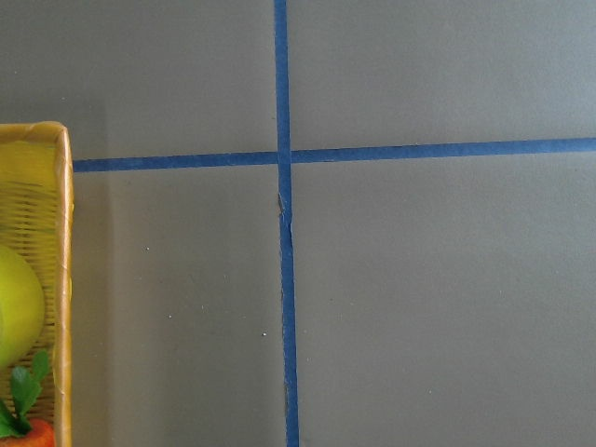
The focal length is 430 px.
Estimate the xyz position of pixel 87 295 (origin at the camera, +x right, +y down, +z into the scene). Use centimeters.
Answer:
(-17.2, 6.0, 34.9)

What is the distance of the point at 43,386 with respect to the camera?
1.091ft

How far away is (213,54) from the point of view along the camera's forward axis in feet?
1.137

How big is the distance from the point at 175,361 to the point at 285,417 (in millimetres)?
99

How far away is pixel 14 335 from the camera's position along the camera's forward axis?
0.310 meters

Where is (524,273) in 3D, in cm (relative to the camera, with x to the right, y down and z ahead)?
(17.5, 4.0, 33.4)

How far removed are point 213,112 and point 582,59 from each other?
0.291m

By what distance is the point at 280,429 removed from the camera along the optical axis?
0.343 m

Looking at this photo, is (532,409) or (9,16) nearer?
(532,409)

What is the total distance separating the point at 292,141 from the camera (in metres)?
0.343

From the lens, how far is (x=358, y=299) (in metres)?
0.341

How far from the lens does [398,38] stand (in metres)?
0.339

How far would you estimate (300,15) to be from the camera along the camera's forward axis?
0.343m

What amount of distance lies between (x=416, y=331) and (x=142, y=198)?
0.795 feet

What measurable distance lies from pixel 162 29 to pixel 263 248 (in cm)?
19.5

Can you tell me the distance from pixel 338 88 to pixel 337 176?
0.069m

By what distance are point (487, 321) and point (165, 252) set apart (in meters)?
0.260

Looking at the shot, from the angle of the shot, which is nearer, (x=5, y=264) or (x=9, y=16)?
(x=5, y=264)

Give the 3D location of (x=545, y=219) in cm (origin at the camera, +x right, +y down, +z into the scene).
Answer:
(19.1, -0.2, 33.3)

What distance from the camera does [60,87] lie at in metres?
0.353
